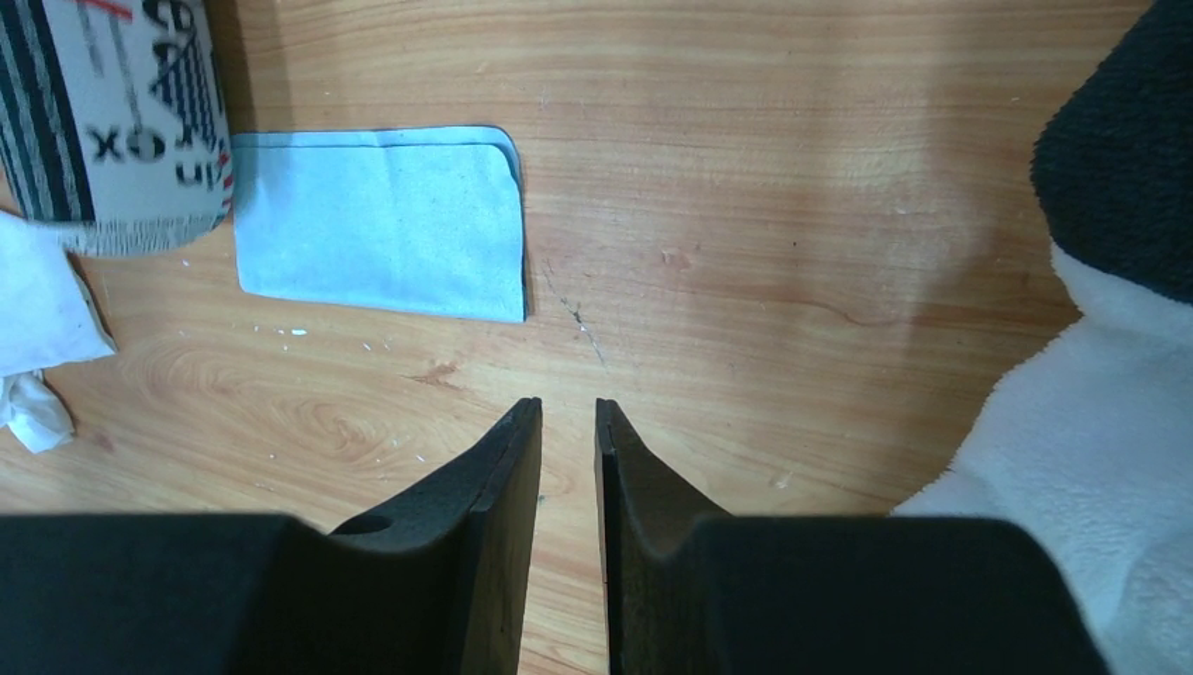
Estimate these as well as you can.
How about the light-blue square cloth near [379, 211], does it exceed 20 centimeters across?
no
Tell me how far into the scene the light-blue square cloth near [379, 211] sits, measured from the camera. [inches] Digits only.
9.1
